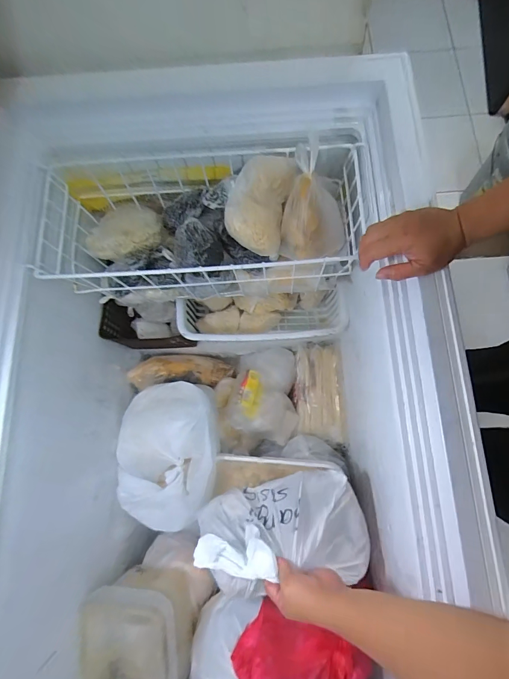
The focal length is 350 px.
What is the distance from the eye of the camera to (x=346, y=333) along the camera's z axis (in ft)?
2.491

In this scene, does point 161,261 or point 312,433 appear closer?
point 161,261

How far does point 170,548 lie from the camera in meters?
0.774

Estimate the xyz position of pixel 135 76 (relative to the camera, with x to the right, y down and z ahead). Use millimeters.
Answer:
(-176, -392, 542)

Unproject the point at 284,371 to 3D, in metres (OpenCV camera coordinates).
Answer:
(0.078, 0.082, 0.874)

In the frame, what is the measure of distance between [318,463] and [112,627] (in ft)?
1.515

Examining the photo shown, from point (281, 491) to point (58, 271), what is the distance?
52.8 cm

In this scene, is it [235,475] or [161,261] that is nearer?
[161,261]

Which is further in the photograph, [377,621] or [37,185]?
[37,185]

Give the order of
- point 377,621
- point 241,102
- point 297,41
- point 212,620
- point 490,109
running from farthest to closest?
point 490,109 > point 297,41 > point 212,620 > point 241,102 > point 377,621

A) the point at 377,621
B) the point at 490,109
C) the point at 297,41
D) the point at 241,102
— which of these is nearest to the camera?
the point at 377,621

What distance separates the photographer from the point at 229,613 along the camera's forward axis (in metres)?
0.637

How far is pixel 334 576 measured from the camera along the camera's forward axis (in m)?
0.444

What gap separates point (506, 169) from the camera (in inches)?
47.64

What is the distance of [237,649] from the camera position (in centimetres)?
61.8

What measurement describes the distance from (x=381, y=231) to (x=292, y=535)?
0.457 m

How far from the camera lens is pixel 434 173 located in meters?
1.474

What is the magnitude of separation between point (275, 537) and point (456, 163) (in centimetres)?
163.6

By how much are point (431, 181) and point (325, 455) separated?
52.86 inches

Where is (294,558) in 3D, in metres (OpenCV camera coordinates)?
(0.060, 0.318, 0.499)

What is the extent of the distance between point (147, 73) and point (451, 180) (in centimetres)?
139.8

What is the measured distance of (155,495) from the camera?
741 millimetres

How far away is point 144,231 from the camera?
0.674 m
